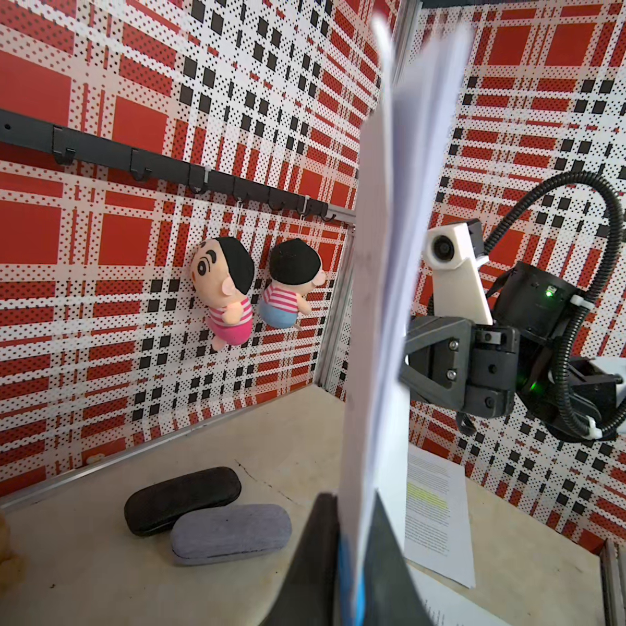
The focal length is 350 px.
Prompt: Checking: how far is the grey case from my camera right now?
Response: I'd estimate 476 millimetres.

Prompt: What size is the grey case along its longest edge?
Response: It comes to about 156 millimetres.

